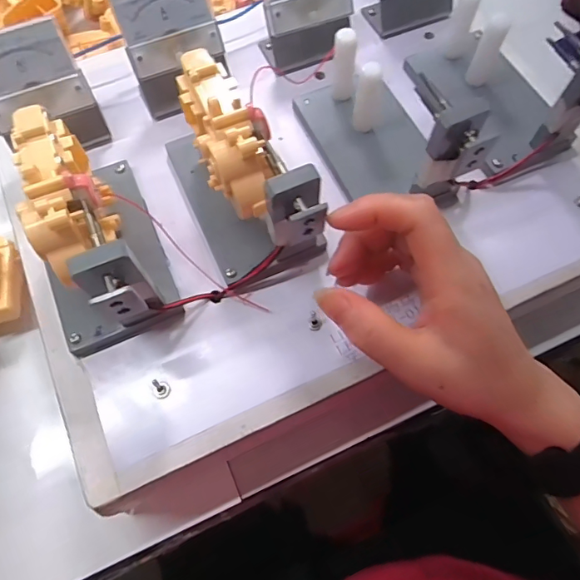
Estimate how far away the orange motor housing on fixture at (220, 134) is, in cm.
26.4
